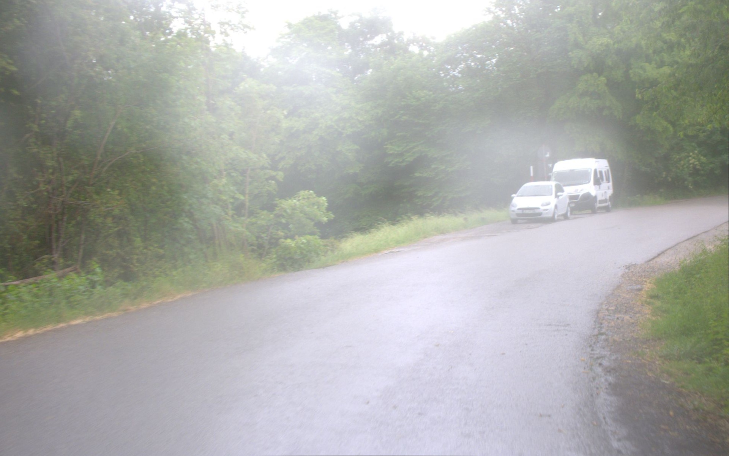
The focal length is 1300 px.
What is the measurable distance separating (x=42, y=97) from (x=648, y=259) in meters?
12.7

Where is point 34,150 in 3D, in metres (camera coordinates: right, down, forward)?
(-7.12, -1.58, 28.26)

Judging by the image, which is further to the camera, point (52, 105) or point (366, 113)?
point (366, 113)

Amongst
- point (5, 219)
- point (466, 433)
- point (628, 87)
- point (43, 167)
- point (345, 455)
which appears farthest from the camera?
point (628, 87)

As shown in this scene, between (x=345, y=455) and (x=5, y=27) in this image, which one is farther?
(x=5, y=27)

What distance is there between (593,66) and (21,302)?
58144 mm

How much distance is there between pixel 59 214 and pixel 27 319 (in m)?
11.9

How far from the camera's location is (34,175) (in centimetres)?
2776

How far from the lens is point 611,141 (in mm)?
72524

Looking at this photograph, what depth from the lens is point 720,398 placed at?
35.5ft

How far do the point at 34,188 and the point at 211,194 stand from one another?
4.99 metres

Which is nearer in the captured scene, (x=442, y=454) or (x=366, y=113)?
(x=442, y=454)

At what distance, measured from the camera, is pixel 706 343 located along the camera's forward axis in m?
13.6

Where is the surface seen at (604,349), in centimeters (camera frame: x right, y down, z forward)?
(252, 130, 1354)

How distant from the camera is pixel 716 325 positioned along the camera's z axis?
14.7 m

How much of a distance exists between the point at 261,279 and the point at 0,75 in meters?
5.89

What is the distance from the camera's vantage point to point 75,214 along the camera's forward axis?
25337mm

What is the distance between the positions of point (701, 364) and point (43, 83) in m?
17.5

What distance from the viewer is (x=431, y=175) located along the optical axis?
3122 inches

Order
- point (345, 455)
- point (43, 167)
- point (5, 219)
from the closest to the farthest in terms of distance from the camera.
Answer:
1. point (345, 455)
2. point (5, 219)
3. point (43, 167)

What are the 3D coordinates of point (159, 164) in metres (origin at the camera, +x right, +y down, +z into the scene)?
(-4.50, -1.31, 28.92)

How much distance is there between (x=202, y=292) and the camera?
1913cm

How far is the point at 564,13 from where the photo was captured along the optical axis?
2962 inches
